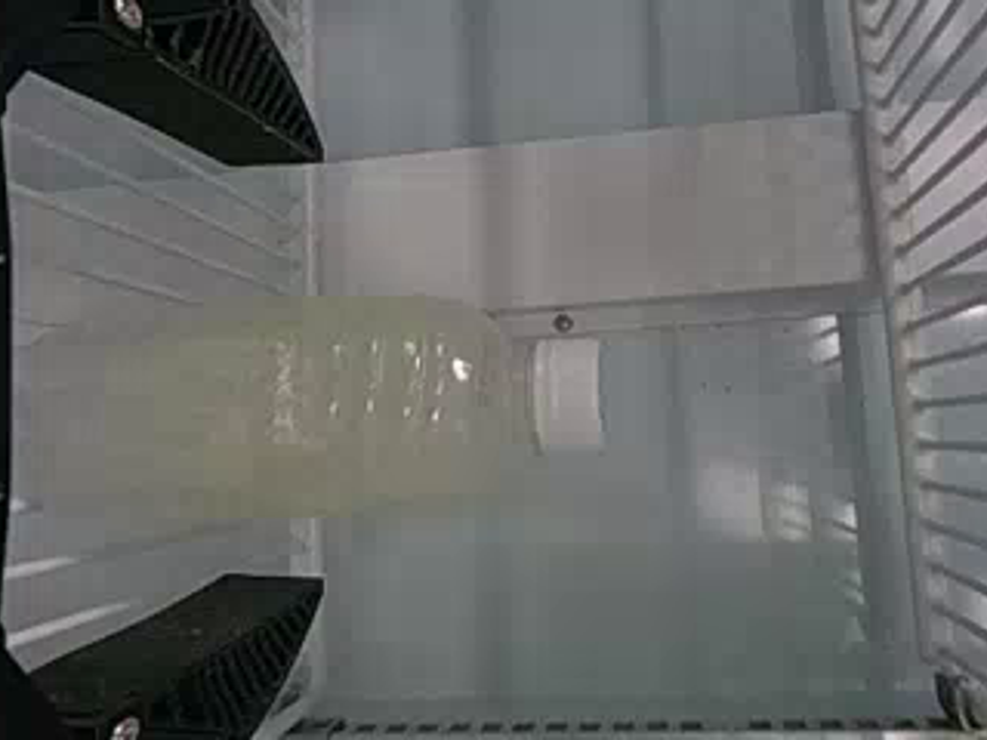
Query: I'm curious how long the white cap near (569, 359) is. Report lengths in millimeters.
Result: 28 mm
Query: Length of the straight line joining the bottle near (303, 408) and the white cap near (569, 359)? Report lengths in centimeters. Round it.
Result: 7 cm
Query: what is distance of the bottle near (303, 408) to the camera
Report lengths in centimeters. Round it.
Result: 17 cm
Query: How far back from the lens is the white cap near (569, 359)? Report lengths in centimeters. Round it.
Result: 17 cm
